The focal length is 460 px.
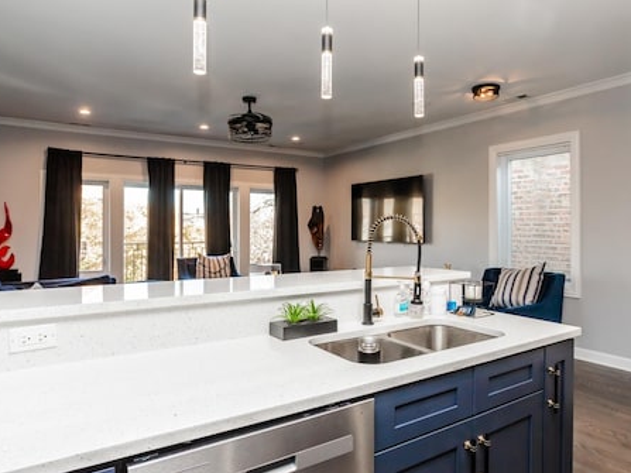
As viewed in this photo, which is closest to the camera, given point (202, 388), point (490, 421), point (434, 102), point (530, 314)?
point (202, 388)

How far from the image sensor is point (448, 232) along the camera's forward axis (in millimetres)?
5535

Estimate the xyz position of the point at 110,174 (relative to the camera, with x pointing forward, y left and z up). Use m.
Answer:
(6.25, 2.71, 0.83)

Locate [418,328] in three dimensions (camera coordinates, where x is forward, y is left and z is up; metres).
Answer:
(2.07, -0.47, -0.42)

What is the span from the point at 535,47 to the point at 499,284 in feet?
6.90

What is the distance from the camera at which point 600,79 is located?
12.8 feet

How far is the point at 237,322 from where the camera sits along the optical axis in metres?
1.80

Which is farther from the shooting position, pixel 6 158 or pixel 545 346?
pixel 6 158

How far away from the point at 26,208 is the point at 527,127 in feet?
19.3

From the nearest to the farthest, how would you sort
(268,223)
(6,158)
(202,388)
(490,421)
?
(202,388), (490,421), (6,158), (268,223)

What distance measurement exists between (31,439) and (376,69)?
3521 mm

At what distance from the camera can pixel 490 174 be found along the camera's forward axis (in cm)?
495

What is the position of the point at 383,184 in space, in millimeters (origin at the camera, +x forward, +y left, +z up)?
(6391, -961, 735)

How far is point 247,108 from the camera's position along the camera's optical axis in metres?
5.04

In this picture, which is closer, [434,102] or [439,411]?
[439,411]

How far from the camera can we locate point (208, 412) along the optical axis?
3.64 feet

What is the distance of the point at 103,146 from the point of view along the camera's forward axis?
623 centimetres

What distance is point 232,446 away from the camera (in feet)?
3.59

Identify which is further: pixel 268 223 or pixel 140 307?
pixel 268 223

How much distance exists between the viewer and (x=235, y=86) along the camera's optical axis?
432 centimetres

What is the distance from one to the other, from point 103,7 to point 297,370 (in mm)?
2589

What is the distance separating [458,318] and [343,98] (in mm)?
3128

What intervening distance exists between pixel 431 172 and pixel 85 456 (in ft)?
17.5
